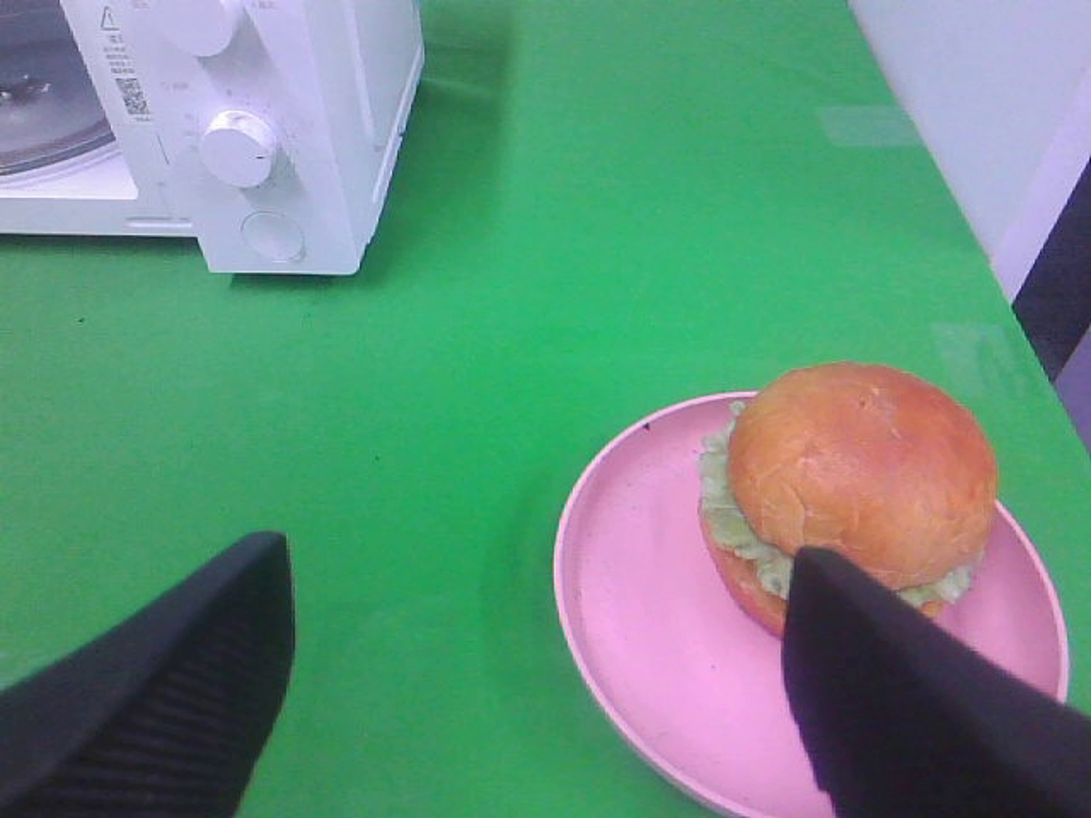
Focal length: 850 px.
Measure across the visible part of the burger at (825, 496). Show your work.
Real size ~ 11.2 cm
Endpoints: (701, 510), (997, 477)
Size in pixels = sqrt((997 - 701)**2 + (510 - 477)**2) = 298 px
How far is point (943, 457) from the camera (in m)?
0.280
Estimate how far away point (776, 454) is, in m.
0.312
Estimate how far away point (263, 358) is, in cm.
48.8
